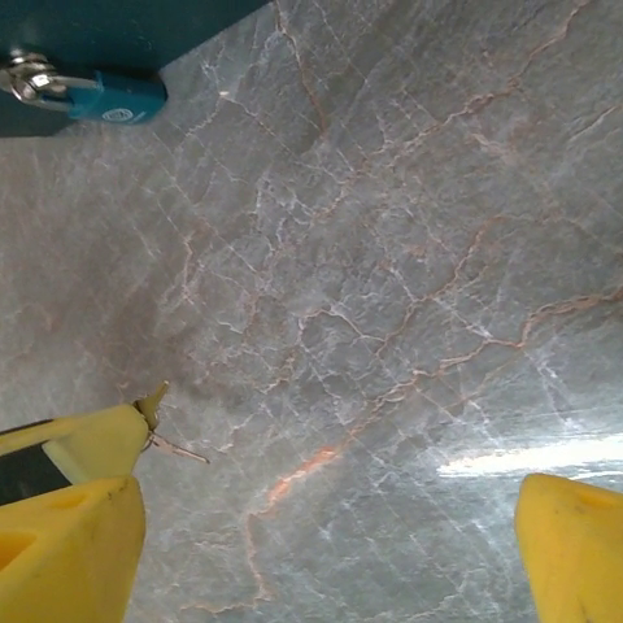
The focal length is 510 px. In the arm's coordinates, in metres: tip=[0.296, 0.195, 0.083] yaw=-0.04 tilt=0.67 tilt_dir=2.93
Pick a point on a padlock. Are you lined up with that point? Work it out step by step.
Padlock: pixel (114, 97)
Going straight down, the gripper lands at: (472, 368)
Error right in the picture ≈ -0.120 m
Error up in the picture ≈ 0.073 m
Picture right, in the arm's axes = (cos(yaw), sin(yaw)) = (cos(-0.04), sin(-0.04)) = (0.999, -0.040)
Picture up, in the arm's axes = (-sin(yaw), cos(yaw)) = (0.040, 0.999)
Move = error right × picture right + error up × picture up = -0.120 × (0.999, -0.040) + 0.073 × (0.040, 0.999) = (-0.117, 0.078) m
Target = tip + move = (0.296, 0.195) + (-0.117, 0.078) = (0.179, 0.273) m
Distance to move = √((-0.117)² + 0.078²) = 0.141 m
Lined up (within 0.02 m)? 0.141 ≥ 0.02, so no
